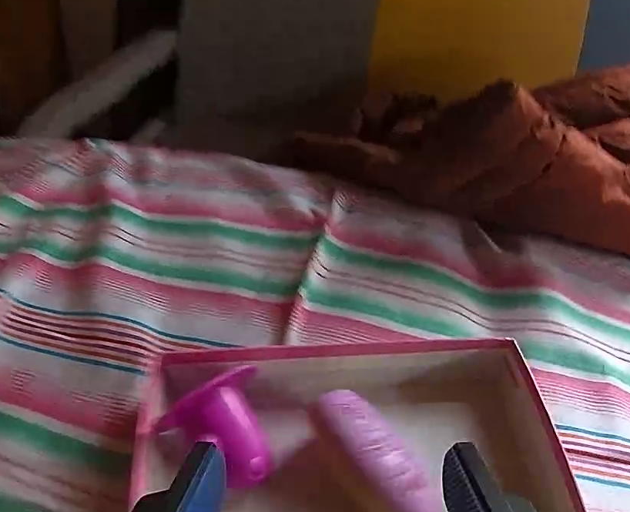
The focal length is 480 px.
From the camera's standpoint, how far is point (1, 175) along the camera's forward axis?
398 mm

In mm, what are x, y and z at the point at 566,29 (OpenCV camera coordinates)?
(454, -439, 721)

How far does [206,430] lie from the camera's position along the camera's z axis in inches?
7.16

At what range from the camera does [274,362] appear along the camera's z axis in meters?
0.225

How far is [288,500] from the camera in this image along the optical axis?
191mm

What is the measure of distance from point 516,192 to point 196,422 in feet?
0.905

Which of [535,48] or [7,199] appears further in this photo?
[535,48]

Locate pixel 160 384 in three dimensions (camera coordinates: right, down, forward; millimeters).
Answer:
(-74, 59, 211)

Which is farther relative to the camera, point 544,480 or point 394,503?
point 544,480

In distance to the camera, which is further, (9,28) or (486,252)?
(9,28)

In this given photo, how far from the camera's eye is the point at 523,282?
31.5cm

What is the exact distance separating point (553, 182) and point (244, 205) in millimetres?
234

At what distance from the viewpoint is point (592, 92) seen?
53.4 centimetres

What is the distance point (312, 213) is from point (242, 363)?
157 mm

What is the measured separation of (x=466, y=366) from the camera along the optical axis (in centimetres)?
23.8

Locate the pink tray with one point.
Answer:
(543, 402)

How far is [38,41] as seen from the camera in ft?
3.357

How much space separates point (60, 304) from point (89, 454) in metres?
0.113
